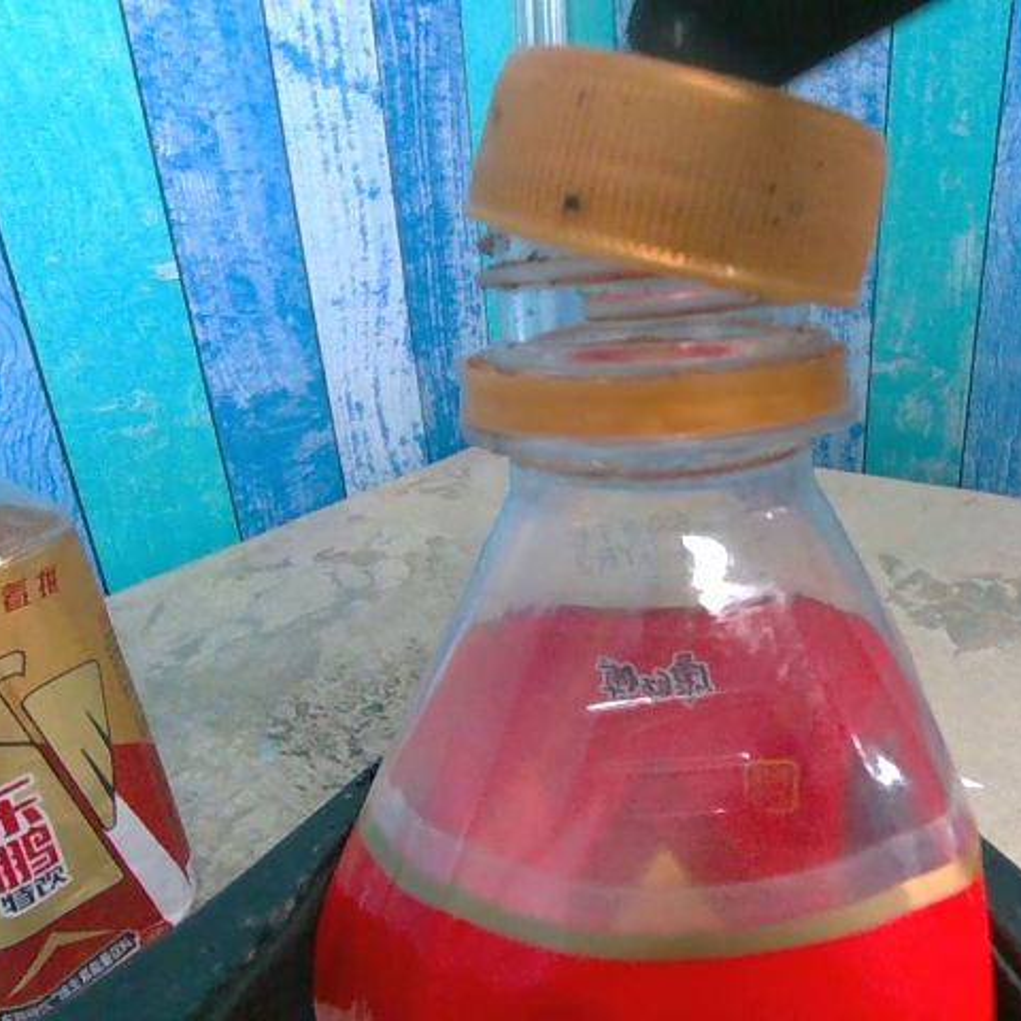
Question: Which statement about distance from the camera is false: the ridged orange plastic cap at (626, 158) is nearer or the bottle at (62, 830) is nearer?
[A] the bottle is nearer [B] the ridged orange plastic cap is nearer
Answer: [A]

Question: Which object has less sideways clearance from the picture's right border, the bottle at (62, 830) or the ridged orange plastic cap at (626, 158)?
[A] the bottle [B] the ridged orange plastic cap
Answer: [B]

Question: Which sideways nudge to the bottle at (62, 830) is the risky one with the ridged orange plastic cap at (626, 158) nearby, right or left from the camera's view?
[A] left [B] right
Answer: [B]

